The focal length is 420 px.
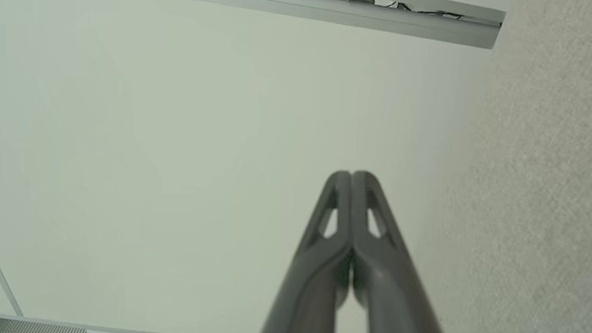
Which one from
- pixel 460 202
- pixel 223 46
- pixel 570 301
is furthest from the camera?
pixel 223 46

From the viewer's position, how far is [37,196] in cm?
99.6

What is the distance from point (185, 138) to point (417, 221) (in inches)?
20.20

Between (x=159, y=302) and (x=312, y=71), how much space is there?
0.818 metres

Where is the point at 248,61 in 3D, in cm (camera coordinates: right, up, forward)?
(-8.1, 18.2, 72.8)

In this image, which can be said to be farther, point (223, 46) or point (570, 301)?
point (223, 46)

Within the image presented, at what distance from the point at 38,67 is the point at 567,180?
861mm

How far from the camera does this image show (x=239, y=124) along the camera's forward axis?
0.812 m

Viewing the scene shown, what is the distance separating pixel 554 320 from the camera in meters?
0.204

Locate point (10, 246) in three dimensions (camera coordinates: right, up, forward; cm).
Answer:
(-70.0, -19.7, 111.3)

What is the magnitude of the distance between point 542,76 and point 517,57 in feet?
0.189

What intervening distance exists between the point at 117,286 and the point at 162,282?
12.8 cm

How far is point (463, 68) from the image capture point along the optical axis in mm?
670

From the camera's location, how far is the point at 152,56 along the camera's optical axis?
29.49 inches

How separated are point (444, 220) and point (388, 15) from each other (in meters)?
0.377

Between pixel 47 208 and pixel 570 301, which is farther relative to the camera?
pixel 47 208

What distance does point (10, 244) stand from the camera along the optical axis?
1105mm

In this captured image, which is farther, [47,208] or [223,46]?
[47,208]

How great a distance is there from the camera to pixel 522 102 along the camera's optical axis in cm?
27.3

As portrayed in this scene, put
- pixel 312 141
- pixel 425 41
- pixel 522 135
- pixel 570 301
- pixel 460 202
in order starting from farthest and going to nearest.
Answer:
pixel 312 141 → pixel 425 41 → pixel 460 202 → pixel 522 135 → pixel 570 301

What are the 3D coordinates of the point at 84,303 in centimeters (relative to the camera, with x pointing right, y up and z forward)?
(-58.3, -38.0, 123.5)

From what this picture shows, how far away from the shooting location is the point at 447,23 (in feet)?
2.083

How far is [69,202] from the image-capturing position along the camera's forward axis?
0.996 metres
